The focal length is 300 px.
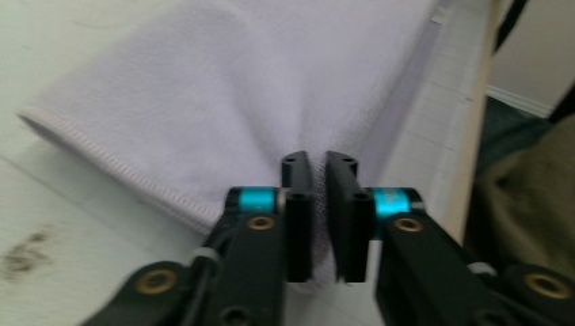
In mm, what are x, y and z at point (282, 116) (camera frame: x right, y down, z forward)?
(-3, -24, 152)

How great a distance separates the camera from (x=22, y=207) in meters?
0.147

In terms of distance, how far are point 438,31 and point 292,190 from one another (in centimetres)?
26.3

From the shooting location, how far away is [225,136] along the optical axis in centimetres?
15.1

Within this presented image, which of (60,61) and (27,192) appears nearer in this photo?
(27,192)

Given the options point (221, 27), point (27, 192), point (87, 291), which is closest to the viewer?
point (87, 291)

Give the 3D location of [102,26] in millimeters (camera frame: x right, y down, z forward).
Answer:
(-153, -113, 241)

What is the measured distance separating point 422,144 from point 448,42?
0.428 ft

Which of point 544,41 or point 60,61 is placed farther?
point 544,41

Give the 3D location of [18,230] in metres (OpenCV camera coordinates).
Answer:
(-0.129, 0.032, 0.140)

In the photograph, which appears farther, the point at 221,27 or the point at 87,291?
the point at 221,27

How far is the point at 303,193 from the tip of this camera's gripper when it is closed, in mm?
34

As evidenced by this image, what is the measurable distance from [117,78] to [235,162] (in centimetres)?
9.4

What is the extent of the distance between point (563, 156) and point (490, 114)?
10.8 cm

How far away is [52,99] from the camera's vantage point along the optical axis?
150mm

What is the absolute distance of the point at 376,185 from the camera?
0.545ft

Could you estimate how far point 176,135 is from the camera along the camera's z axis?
15.0cm

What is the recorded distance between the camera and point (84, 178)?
6.24 inches

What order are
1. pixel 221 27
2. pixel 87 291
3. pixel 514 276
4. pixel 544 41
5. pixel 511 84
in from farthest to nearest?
pixel 511 84, pixel 544 41, pixel 221 27, pixel 87 291, pixel 514 276

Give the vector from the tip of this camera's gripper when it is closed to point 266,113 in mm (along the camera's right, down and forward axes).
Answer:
(-21, -34, 43)

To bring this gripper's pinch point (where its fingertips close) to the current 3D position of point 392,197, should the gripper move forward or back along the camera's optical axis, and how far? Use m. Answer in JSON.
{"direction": "back", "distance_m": 0.033}

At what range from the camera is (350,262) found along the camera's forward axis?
0.081 metres

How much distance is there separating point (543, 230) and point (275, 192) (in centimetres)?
23.0

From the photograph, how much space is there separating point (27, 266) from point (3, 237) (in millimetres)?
23

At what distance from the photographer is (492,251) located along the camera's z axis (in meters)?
0.219

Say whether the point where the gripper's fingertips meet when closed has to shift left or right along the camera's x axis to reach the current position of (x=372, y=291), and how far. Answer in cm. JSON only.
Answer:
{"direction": "right", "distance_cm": 2.8}

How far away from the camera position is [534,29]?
3.304 feet
